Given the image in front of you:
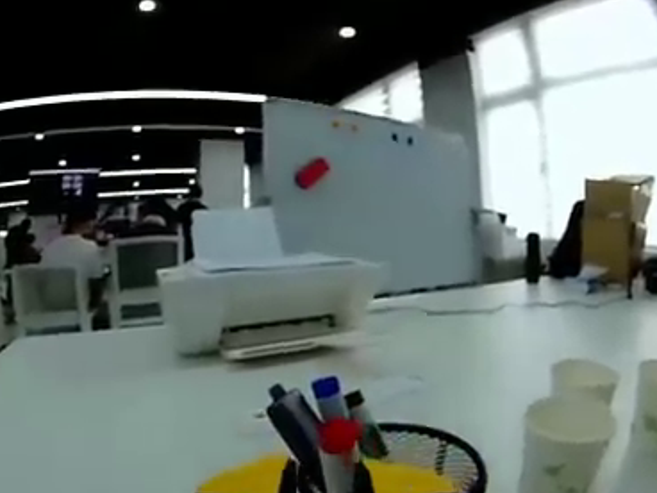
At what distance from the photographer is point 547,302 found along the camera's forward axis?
39.85 inches

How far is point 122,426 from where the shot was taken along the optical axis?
1.148 feet

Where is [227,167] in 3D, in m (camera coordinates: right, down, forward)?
(-1.433, -1.161, 5.203)

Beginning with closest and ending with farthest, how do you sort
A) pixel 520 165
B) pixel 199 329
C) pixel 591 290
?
pixel 199 329
pixel 591 290
pixel 520 165

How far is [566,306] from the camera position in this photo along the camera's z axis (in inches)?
37.10

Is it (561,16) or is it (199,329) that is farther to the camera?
(561,16)

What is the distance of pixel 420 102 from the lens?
343.7 cm

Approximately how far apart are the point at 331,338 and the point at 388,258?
63.4 centimetres

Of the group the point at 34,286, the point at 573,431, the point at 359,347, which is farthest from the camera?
the point at 34,286

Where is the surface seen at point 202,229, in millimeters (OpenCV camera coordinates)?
(-318, -47, 919)

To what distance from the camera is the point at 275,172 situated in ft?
3.48

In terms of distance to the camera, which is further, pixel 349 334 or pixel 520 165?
pixel 520 165

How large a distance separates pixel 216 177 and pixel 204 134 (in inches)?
28.99

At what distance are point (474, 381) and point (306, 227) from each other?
2.376 ft

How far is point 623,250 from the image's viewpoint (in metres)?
1.18

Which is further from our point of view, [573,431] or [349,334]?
[349,334]

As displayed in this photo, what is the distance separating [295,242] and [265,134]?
32.5 cm

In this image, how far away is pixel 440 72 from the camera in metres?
3.15

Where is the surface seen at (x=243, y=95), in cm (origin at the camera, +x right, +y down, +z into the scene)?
(-94.4, -173.9, 398.5)

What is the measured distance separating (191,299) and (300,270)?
0.673 feet

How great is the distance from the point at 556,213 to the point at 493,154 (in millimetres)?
748

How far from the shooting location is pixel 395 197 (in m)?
1.28

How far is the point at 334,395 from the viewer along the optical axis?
17.3 centimetres
